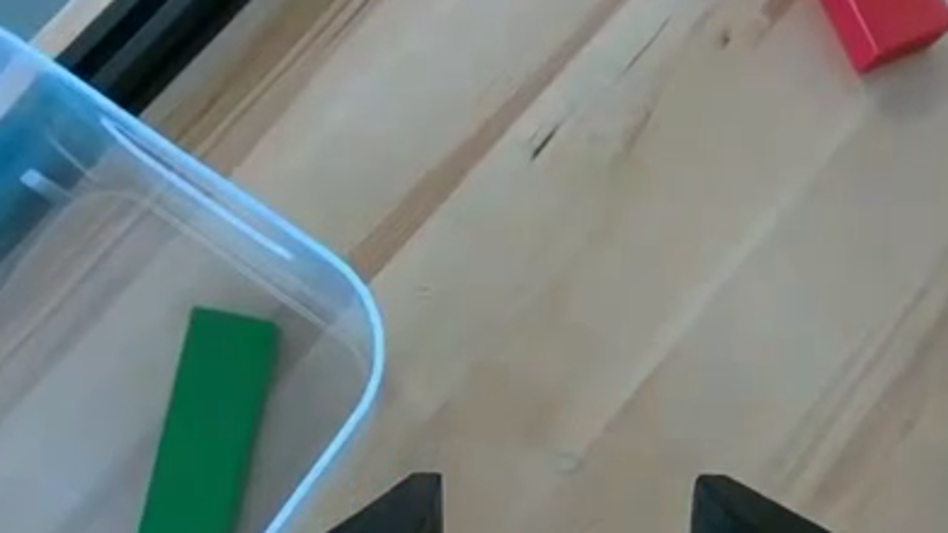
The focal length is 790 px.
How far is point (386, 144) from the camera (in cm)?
26.2
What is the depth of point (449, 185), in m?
0.261
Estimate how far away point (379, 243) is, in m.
0.258
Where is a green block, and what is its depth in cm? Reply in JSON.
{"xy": [221, 386], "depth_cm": 23.5}
